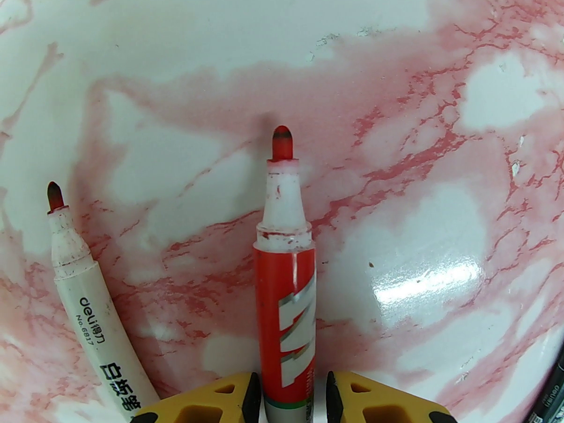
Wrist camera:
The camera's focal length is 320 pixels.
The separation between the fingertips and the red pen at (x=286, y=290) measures 3.9 cm.
